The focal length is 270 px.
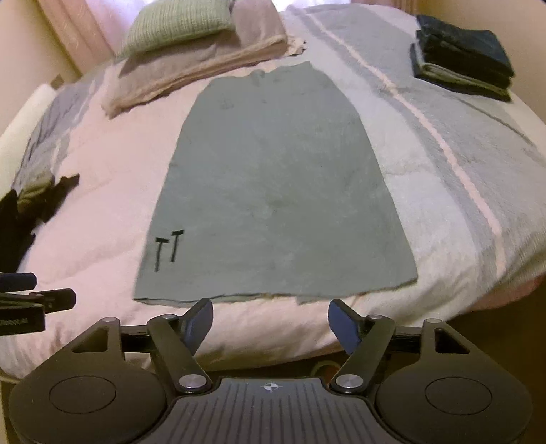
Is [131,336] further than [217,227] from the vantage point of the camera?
No

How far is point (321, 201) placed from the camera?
0.45 meters

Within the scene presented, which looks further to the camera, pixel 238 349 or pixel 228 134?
pixel 228 134

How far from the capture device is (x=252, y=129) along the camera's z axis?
1.997 ft

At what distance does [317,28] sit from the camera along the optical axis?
0.89 m

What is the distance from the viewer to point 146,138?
699mm

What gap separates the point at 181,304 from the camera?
0.40m

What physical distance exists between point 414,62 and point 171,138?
0.78 meters

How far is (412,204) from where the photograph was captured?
0.41 meters

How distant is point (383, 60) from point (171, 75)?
70.4cm

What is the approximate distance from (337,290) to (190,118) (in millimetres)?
612

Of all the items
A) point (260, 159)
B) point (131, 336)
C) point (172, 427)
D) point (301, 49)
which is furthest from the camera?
point (301, 49)

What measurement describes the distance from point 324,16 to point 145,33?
2.614ft

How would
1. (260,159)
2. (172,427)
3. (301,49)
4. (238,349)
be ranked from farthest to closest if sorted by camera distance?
(301,49)
(260,159)
(238,349)
(172,427)

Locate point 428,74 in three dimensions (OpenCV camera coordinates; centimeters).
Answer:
(45.2, -44.5, 59.5)

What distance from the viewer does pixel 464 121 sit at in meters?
0.50

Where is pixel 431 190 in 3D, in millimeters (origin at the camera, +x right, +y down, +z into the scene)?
(288, -62, 420)

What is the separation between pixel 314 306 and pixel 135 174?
553mm

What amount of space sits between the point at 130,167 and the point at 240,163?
1.100ft

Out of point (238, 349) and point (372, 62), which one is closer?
point (238, 349)

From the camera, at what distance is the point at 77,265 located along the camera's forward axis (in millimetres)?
517

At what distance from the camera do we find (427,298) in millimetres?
329

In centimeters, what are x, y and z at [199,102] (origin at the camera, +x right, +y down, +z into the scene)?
(-22.1, -36.4, 73.0)
